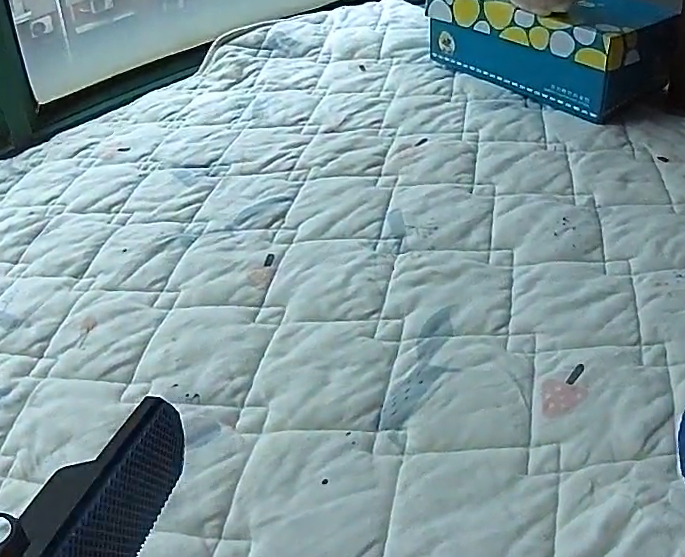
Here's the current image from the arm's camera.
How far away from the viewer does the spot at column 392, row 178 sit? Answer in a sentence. The spot at column 392, row 178 lies at roughly 19.2 inches from the camera.
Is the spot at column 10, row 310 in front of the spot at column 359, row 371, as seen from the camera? No.
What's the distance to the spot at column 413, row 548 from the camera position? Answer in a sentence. The spot at column 413, row 548 has a depth from the camera of 10.3 inches.
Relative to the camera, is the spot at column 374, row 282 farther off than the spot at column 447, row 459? Yes.
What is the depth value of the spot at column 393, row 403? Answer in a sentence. The spot at column 393, row 403 sits 12.8 inches from the camera.
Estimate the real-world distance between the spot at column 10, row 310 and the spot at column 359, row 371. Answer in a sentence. Measured point to point, the spot at column 10, row 310 and the spot at column 359, row 371 are 10.6 inches apart.
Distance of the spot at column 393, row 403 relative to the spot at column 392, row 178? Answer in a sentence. The direct distance between the spot at column 392, row 178 and the spot at column 393, row 403 works out to 8.7 inches.
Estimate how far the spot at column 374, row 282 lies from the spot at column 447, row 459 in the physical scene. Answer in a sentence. The spot at column 374, row 282 lies at a distance from the spot at column 447, row 459 of about 5.4 inches.
